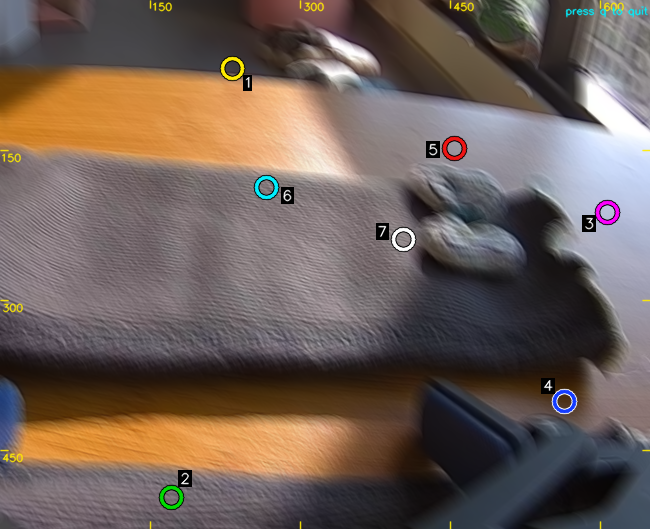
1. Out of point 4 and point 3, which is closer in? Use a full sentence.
Between point 3 and point 4, the nearer to the camera turns out to be point 4.
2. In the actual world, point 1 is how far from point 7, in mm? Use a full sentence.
As the crow flies, point 1 to point 7 is 1577mm.
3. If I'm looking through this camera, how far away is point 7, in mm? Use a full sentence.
In this image, the depth of point 7 is roughly 217mm.
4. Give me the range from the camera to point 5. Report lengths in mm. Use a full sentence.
Measured from the camera, point 5 is 288mm away.
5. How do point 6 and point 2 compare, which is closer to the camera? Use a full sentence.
In the comparison between point 6 and point 2, the closer to the camera is point 2.
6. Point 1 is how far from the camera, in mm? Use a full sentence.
The z-distance from the camera to point 1 is 1669mm.
